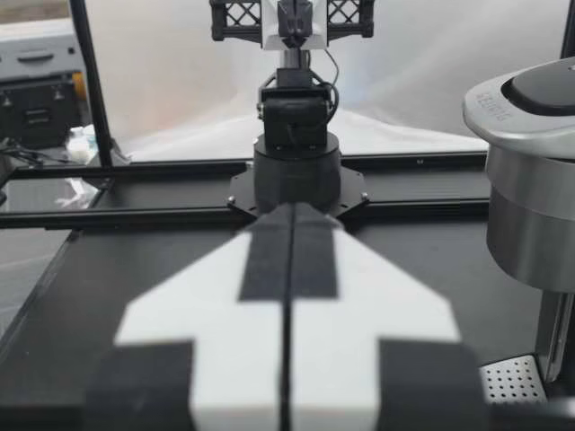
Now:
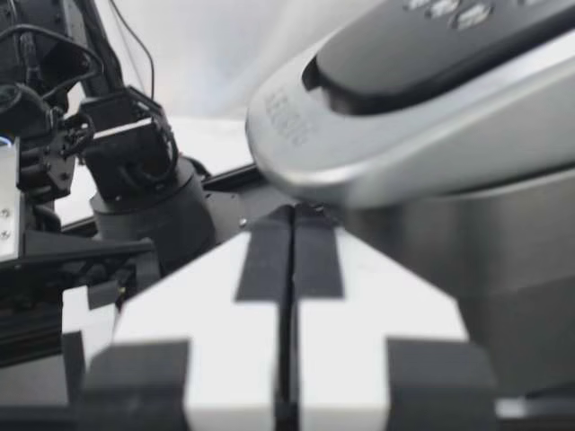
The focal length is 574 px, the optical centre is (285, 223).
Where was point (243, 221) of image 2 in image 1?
[365, 194]
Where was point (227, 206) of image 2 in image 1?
[353, 180]
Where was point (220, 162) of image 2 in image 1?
[349, 146]
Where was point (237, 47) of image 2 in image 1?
[390, 56]
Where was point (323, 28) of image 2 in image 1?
[469, 58]
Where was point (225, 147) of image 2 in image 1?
[354, 136]
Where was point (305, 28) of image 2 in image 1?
[453, 54]
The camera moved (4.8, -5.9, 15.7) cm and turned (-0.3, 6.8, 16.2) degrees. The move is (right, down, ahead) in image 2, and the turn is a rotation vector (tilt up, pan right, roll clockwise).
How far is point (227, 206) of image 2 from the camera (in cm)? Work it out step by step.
Match in image 1: (353, 180)
Lens distortion: small
Corrected for the turn = (353, 180) rotated by (0.3, -6.8, -16.2) degrees = (270, 170)
Parallax in x = 270 − 227 = 43 px
Pixels from centre = 270 − 285 = -15 px
Depth = (focal length × move right − pixels from centre × move ahead) / parallax = (574 × 4.8 − (-15) × 15.7) / 43 = (2755.2 − (-235.5)) / 43 = 2990.7 / 43 = 69.6 cm
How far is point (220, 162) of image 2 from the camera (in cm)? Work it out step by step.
Match in image 1: (349, 146)
Lens distortion: small
Corrected for the turn = (349, 146) rotated by (0.3, -6.8, -16.2) degrees = (257, 138)
Parallax in x = 257 − 220 = 37 px
Pixels from centre = 257 − 285 = -28 px
Depth = (focal length × move right − pixels from centre × move ahead) / parallax = (574 × 4.8 − (-28) × 15.7) / 37 = (2755.2 − (-439.6)) / 37 = 3194.8 / 37 = 86.3 cm
